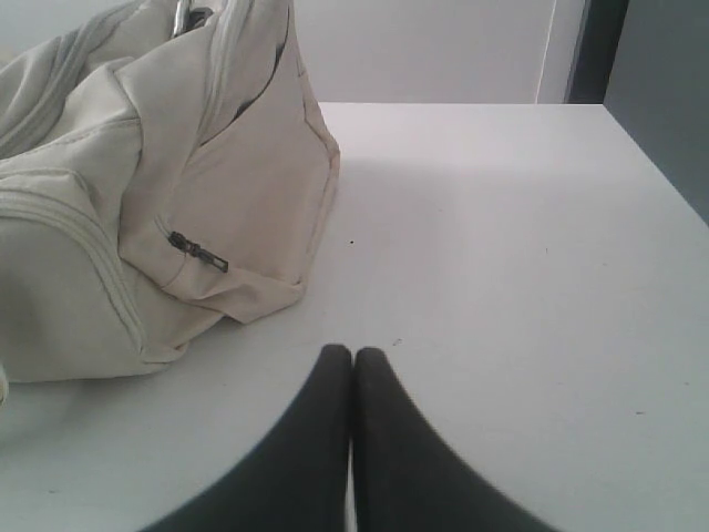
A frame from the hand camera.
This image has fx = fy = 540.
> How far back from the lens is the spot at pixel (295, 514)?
6.0 centimeters
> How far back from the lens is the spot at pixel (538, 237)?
44.0 centimeters
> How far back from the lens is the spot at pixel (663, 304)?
36.5 centimeters
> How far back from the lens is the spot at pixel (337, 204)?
50.3 centimeters
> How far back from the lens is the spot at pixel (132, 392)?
32.6 centimeters
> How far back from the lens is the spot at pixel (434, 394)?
31.2 centimeters
